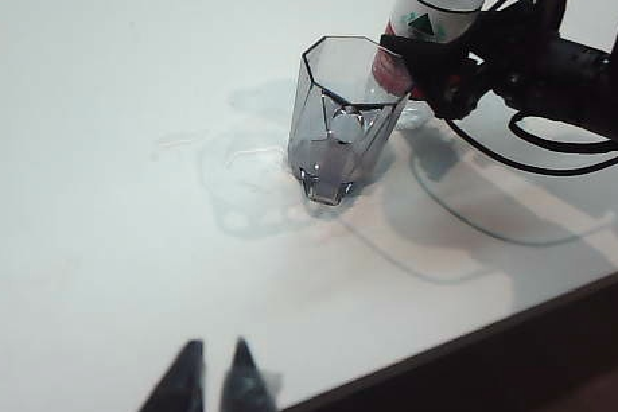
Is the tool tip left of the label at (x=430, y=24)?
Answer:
Yes.
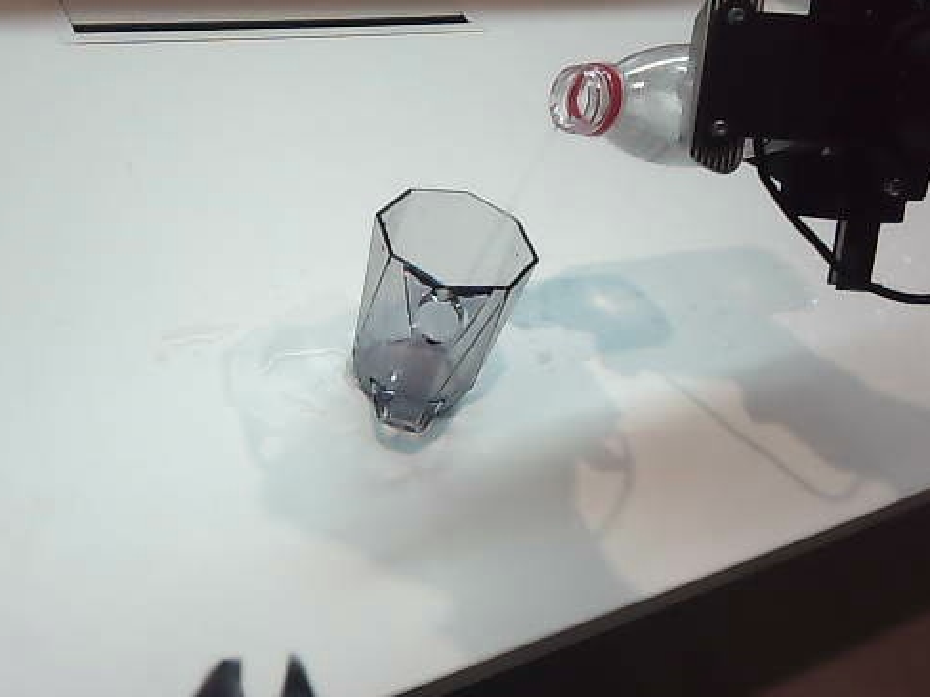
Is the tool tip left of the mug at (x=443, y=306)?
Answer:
Yes.
